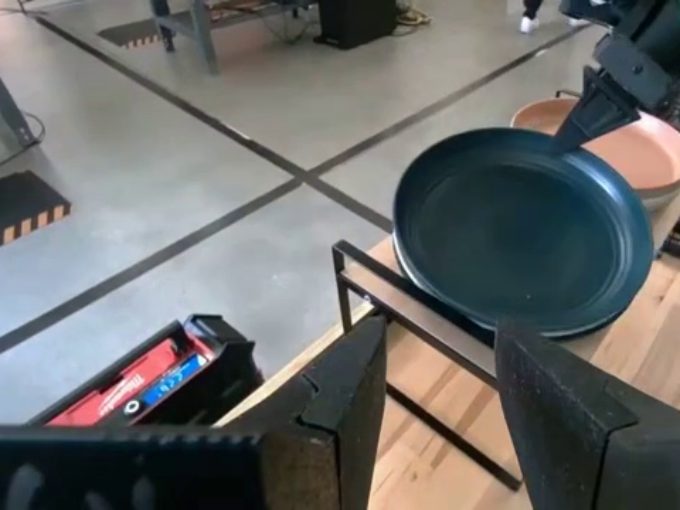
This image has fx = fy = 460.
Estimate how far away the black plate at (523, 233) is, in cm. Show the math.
Real span ≈ 19.8 cm
Edges: (394, 212), (652, 249)
Span in pixels = √((652 − 394)² + (249 − 212)²) = 261 px
Distance = focal length × real span ÷ span in pixels = 460 × 19.8 ÷ 261 = 34.9 cm
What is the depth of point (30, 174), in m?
2.216
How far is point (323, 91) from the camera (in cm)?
301.0
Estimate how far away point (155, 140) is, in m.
2.499
